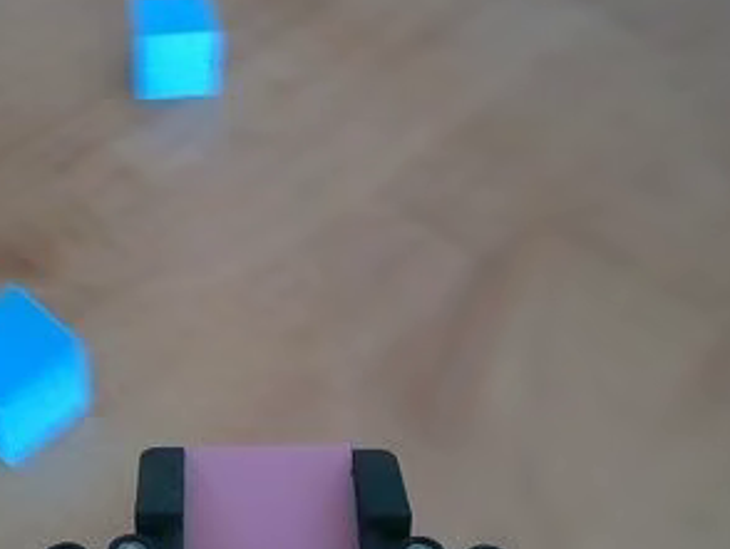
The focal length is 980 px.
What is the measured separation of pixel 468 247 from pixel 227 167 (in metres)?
0.091

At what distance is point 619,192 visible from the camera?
0.383m

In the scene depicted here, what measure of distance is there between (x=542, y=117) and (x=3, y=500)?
0.256 metres

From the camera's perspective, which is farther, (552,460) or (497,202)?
(497,202)

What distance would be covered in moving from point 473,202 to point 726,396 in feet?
0.342

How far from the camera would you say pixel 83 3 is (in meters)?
0.411

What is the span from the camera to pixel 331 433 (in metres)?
0.292

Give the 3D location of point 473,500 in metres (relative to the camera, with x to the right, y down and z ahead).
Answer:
(0.029, 0.063, 0.286)

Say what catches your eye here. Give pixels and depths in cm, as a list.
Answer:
- pink block (269, 547): 16.4 cm

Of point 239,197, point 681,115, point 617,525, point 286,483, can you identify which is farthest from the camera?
point 681,115

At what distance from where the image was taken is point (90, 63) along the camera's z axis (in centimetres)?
38.6

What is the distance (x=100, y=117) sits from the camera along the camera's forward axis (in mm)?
365

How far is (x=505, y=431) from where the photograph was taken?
0.994 ft

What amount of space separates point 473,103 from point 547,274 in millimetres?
92

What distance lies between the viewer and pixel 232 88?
0.389m

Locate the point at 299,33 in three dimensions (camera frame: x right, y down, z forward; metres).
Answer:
(-0.029, -0.104, 0.420)

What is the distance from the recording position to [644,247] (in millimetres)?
365

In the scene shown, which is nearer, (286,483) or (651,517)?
(286,483)
